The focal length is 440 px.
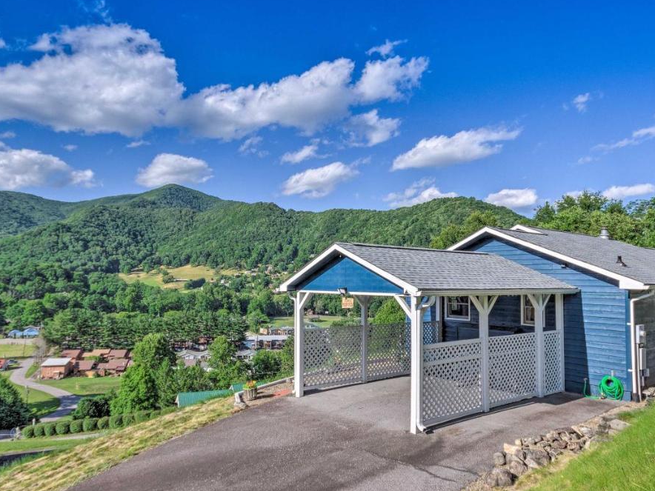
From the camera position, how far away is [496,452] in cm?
691

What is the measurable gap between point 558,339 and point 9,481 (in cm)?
1148

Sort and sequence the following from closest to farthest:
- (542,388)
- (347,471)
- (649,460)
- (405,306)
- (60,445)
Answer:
(649,460), (347,471), (405,306), (542,388), (60,445)

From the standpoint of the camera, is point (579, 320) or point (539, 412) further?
point (579, 320)

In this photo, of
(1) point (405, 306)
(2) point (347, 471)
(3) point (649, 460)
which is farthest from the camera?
(1) point (405, 306)

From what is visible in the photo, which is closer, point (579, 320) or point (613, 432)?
point (613, 432)

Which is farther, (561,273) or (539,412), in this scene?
(561,273)

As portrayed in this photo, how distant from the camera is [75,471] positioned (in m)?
7.01

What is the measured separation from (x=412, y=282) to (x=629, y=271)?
5.92 metres

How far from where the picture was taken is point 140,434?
343 inches

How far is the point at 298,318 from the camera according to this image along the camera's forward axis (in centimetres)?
1003

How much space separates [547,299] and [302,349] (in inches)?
231

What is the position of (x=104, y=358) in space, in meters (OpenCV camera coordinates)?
(-38.91, 19.74, 74.60)

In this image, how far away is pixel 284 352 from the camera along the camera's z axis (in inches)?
2199

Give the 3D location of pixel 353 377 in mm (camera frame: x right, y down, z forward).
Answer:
(640, 3443, 11560)

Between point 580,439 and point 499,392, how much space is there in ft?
9.37

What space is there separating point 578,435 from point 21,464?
404 inches

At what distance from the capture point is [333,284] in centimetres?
961

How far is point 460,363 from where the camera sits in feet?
28.2

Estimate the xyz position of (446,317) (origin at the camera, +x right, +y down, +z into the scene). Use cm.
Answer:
(341, 208, 1291)

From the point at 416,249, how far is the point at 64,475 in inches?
320

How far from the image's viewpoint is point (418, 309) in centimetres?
792

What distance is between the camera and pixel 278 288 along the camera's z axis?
35.7ft
